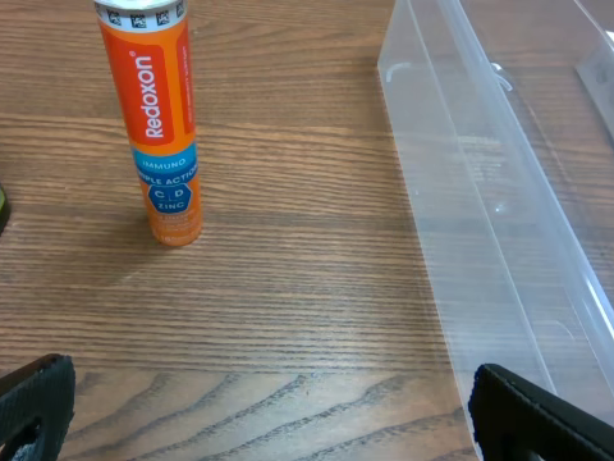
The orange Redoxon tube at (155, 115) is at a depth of 145mm.
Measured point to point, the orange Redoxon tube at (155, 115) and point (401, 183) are 166mm apart.
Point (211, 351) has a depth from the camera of 189mm.
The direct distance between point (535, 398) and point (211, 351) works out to 142mm.
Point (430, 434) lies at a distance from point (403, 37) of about 227mm.
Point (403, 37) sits 269mm from the camera.
